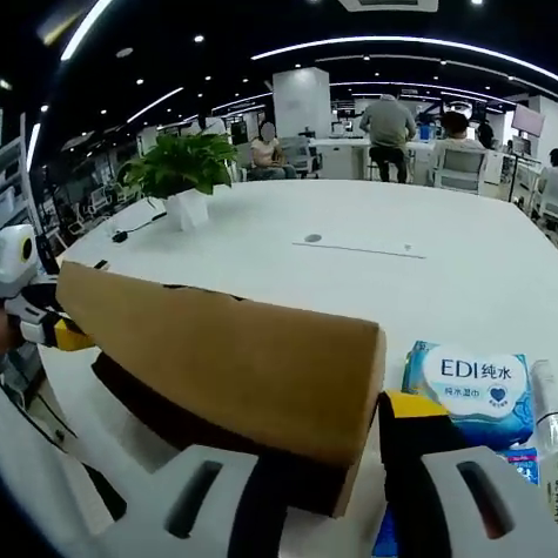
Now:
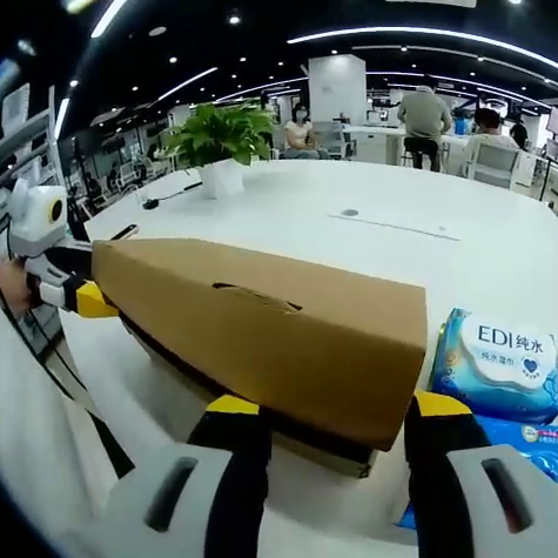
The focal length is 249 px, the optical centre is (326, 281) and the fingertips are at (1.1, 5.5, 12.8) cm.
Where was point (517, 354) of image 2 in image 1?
[483, 384]
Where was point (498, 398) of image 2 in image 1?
[466, 428]
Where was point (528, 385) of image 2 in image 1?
[495, 415]
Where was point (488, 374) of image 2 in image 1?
[452, 409]
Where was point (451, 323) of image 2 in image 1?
[414, 357]
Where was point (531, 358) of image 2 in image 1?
[498, 387]
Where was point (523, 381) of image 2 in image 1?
[490, 411]
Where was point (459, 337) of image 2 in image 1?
[422, 374]
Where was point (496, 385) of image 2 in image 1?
[462, 419]
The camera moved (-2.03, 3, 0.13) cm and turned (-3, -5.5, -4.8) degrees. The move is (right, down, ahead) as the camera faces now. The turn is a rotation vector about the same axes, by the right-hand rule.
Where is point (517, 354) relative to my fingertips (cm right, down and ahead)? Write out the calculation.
Same point in image 1: (483, 384)
Lens distortion: too large to triangulate
Depth ≈ 16.1 cm
Right of the camera ≈ 16.5 cm
Down from the camera ≈ 6.3 cm
Offset = (right, down, depth) - fingertips = (16.5, 6.3, 16.1) - (1.1, 5.5, 12.8) = (15.4, 0.8, 3.3) cm
If I closed now, would that point be between the fingertips? no
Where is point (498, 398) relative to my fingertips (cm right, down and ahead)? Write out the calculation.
Same point in image 1: (466, 428)
Lens distortion: too large to triangulate
Depth ≈ 15.0 cm
Right of the camera ≈ 14.0 cm
Down from the camera ≈ 9.6 cm
Offset = (right, down, depth) - fingertips = (14.0, 9.6, 15.0) - (1.1, 5.5, 12.8) = (12.9, 4.1, 2.2) cm
If I closed now, would that point be between the fingertips? no
